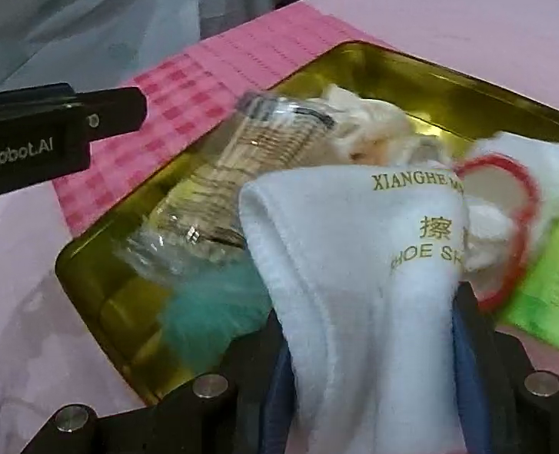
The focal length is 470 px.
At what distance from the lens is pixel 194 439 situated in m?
0.071

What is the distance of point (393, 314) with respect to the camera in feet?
0.351

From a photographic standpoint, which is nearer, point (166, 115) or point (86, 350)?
point (86, 350)

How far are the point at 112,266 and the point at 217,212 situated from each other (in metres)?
0.079

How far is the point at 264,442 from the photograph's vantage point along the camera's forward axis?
0.075 m

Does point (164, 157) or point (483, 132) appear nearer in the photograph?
point (483, 132)

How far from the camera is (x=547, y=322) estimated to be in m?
0.137

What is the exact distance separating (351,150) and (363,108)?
0.038 metres

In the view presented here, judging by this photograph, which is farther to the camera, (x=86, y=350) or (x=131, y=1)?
(x=131, y=1)

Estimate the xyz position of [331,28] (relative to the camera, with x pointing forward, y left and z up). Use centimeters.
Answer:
(41.1, -4.4, 18.4)

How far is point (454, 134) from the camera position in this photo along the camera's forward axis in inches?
11.18

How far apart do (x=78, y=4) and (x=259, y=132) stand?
26.36 inches

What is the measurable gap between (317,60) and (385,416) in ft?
0.791

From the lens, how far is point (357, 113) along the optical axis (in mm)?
249

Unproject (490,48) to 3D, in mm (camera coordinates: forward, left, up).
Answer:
(346, -173, 148)

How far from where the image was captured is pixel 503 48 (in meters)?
0.344

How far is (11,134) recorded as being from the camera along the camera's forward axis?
108 mm

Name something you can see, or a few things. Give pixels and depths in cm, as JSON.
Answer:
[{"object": "white shoe-shine cloth", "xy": [371, 268], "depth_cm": 11.7}, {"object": "gold metal tray", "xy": [379, 68], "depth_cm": 29.4}]
